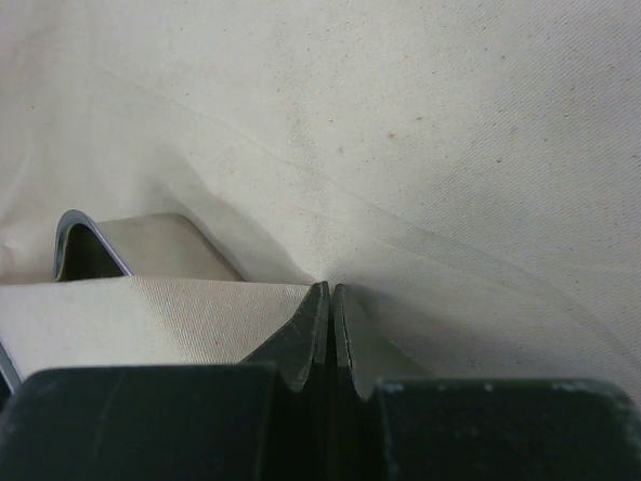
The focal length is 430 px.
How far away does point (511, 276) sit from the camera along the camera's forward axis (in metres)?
0.111

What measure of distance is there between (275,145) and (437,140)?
0.063 m

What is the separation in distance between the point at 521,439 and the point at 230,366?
0.074 ft

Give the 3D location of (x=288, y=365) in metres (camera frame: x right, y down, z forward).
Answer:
(-0.006, 0.023, 0.078)

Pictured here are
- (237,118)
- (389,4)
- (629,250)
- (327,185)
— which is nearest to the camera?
(629,250)

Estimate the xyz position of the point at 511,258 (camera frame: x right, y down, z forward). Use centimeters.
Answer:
(5.0, 0.5, 11.0)

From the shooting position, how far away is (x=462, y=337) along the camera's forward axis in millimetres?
123

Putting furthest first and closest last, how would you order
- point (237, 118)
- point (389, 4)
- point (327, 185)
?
point (237, 118)
point (327, 185)
point (389, 4)

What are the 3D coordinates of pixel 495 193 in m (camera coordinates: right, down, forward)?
(0.046, -0.012, 0.109)

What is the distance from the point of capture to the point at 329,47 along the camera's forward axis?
0.132 meters

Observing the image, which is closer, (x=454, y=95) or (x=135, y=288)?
(x=454, y=95)

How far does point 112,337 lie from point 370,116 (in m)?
0.124

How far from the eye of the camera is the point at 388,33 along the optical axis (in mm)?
119

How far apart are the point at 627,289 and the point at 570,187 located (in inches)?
1.05

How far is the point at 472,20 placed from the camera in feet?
0.340

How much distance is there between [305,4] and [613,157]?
99 millimetres

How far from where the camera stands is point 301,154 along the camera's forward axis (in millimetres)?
149

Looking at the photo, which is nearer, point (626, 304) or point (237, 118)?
point (626, 304)

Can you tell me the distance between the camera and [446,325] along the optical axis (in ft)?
0.414

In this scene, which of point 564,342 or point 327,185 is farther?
point 327,185

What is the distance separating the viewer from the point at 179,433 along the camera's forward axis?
31 mm

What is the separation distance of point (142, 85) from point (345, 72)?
0.119 m

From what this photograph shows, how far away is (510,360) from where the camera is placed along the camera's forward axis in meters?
0.115
